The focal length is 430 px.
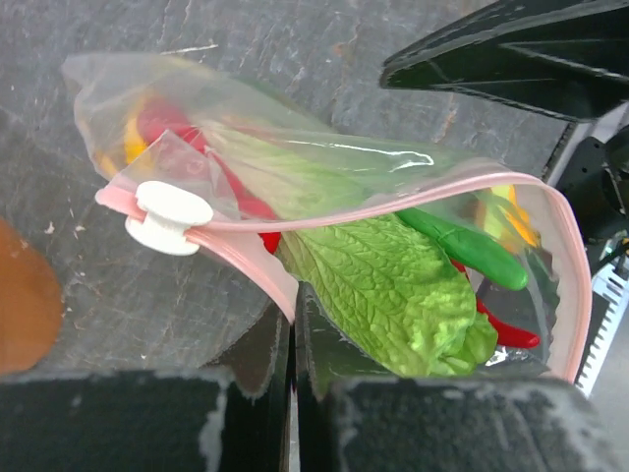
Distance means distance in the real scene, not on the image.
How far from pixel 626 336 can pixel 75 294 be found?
1.708ft

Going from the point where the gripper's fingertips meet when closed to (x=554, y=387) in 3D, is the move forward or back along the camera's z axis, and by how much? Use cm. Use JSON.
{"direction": "back", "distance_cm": 11.5}

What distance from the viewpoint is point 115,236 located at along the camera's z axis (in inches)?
14.73

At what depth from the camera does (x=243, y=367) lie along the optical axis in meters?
0.077

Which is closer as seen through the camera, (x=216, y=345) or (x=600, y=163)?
(x=216, y=345)

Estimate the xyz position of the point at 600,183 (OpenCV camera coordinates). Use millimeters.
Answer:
(266, -49, 402)

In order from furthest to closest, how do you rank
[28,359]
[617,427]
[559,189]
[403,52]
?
[559,189], [617,427], [28,359], [403,52]

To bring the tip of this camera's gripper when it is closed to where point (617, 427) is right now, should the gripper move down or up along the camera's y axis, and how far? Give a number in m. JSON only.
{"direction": "down", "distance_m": 0.157}

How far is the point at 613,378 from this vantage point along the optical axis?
1.349ft

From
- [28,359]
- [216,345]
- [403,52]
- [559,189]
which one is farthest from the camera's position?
[559,189]

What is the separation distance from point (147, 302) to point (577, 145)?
0.494m

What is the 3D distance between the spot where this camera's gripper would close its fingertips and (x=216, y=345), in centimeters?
23.7

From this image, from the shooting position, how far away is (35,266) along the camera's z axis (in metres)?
0.290

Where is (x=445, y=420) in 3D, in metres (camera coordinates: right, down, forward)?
(0.010, 0.014, 0.032)

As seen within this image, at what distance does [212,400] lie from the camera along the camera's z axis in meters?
0.032

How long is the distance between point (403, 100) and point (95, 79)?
0.323 metres

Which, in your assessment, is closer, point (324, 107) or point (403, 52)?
point (403, 52)

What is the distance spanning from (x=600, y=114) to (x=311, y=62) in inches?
14.47

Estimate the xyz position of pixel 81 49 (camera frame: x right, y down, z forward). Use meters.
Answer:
(-0.242, -0.193, 0.428)

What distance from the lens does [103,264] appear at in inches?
14.37

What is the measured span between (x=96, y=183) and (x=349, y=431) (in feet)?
1.360

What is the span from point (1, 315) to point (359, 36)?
1.458 feet

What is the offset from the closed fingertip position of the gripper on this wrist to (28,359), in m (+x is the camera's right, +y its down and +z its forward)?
(-0.197, 0.069, 0.144)

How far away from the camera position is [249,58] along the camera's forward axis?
45.9cm

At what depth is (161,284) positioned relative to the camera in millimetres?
368

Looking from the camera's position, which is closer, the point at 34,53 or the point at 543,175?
the point at 34,53

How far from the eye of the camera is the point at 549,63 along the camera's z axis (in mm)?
136
